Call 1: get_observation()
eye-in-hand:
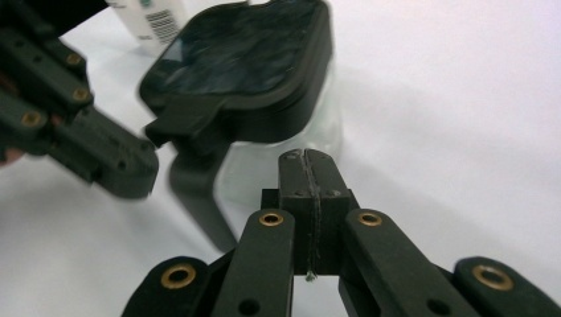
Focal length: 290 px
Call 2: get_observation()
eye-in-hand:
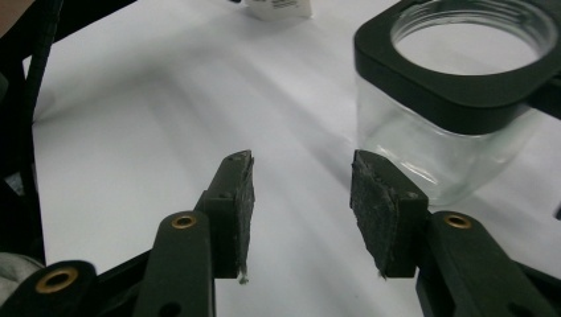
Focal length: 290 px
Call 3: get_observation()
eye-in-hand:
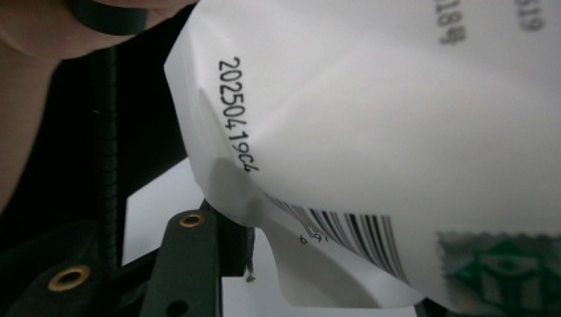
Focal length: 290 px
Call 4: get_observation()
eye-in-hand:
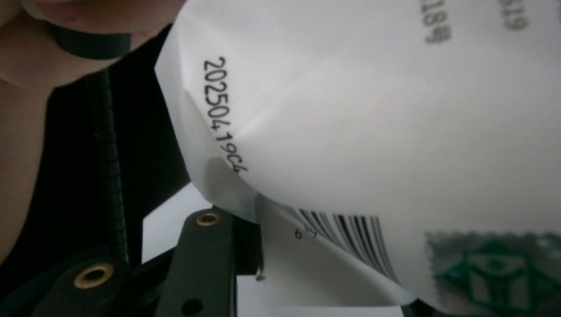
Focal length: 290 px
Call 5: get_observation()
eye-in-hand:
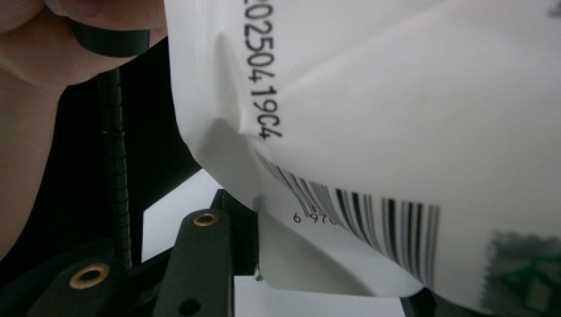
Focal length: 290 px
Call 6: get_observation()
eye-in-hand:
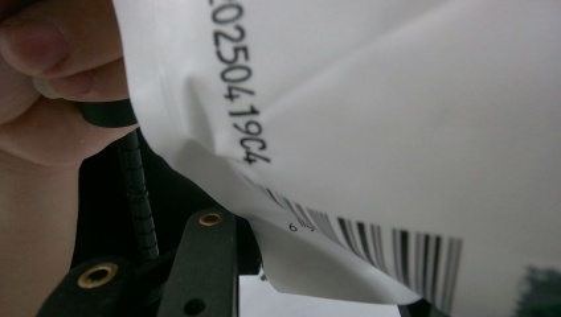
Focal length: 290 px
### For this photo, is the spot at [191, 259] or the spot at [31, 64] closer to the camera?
spot at [191, 259]

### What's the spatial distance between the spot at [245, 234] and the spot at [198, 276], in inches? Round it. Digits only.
1

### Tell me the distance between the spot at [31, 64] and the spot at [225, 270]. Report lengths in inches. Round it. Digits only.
4

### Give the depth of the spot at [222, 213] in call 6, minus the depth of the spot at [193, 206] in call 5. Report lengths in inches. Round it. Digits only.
-10

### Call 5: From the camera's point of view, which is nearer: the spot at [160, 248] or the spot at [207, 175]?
spot at [160, 248]

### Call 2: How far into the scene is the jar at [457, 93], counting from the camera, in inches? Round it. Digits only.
4

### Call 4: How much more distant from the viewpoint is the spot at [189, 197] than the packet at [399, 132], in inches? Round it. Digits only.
13

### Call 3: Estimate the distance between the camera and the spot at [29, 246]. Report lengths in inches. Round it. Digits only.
11

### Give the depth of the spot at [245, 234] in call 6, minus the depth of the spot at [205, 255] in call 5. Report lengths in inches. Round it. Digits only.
1

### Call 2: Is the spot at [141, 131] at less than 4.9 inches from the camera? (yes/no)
No.

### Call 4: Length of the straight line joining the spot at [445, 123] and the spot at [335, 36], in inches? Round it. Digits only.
1

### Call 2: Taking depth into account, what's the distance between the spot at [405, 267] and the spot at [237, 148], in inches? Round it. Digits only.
6

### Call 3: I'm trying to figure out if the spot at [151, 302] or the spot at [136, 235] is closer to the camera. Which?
spot at [151, 302]

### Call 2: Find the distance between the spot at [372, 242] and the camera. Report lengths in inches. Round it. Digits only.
3

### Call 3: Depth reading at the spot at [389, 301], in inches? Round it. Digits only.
3

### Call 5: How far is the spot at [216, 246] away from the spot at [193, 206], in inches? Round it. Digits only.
12

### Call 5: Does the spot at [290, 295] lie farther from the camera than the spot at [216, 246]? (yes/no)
Yes.

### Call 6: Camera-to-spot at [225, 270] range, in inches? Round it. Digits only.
3

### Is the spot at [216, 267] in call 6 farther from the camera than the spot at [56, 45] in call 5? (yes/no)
No.

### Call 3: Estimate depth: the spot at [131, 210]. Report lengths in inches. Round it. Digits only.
14

